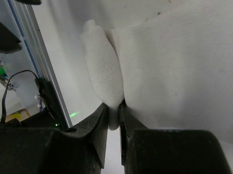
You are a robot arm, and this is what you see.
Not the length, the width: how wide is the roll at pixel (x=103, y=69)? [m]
0.03 m
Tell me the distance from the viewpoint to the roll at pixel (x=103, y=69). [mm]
123 mm
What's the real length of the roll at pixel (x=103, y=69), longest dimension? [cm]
10 cm
